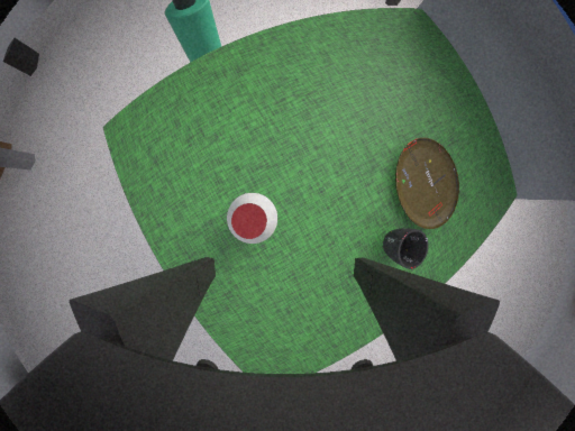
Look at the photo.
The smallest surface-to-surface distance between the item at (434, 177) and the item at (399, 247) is 0.8 inches.
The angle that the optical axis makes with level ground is 84 deg.
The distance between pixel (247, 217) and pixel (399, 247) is 7.7 inches.
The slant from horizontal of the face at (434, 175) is 0 deg.
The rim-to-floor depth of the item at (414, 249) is 2.0 inches.
